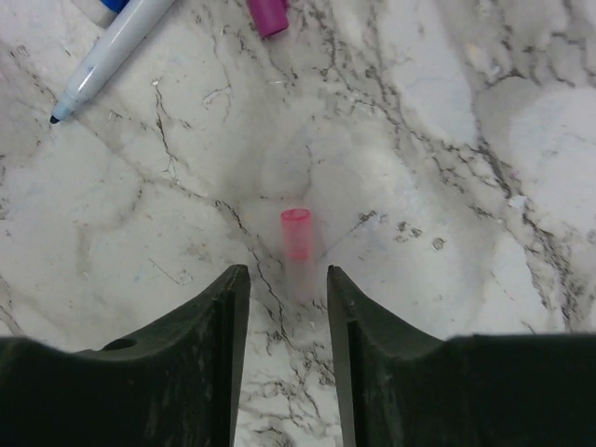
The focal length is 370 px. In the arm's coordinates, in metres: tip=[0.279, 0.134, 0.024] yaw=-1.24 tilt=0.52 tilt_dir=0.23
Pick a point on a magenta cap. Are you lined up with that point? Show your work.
Magenta cap: pixel (268, 14)
Where the gripper would land: (286, 260)
Gap right in the image ≈ -0.004 m
Gap up in the image ≈ 0.094 m
Image right, in the arm's axes = (cos(yaw), sin(yaw)) = (cos(-1.24), sin(-1.24)) = (0.325, -0.946)
Image up, in the arm's axes = (-sin(yaw), cos(yaw)) = (0.946, 0.325)
Move = gap right · image right + gap up · image up = -0.004 · (0.325, -0.946) + 0.094 · (0.946, 0.325) = (0.088, 0.034) m
New position = tip + move = (0.279, 0.134) + (0.088, 0.034) = (0.367, 0.168) m
Distance to move = √(0.088² + 0.034²) = 0.094 m
Lined up (within 0.02 m)? 0.094 ≥ 0.02, so no
